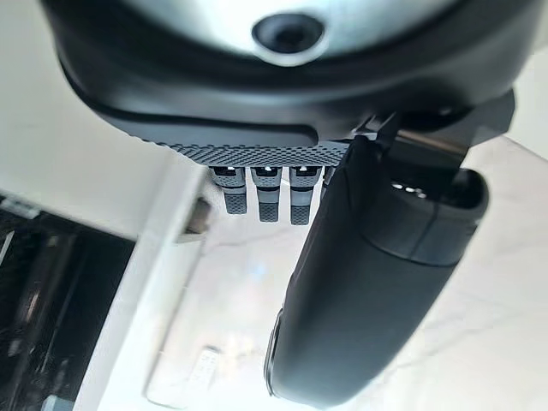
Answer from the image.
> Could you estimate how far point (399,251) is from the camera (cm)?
Point (399,251) sits about 6.0 centimetres away.
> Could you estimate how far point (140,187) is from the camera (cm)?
Point (140,187) sits about 45.5 centimetres away.
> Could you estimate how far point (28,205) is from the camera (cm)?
Point (28,205) sits about 43.0 centimetres away.
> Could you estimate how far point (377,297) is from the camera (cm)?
Point (377,297) sits about 6.8 centimetres away.
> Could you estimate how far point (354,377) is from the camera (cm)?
Point (354,377) sits about 8.3 centimetres away.
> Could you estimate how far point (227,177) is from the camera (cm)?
Point (227,177) sits about 14.4 centimetres away.
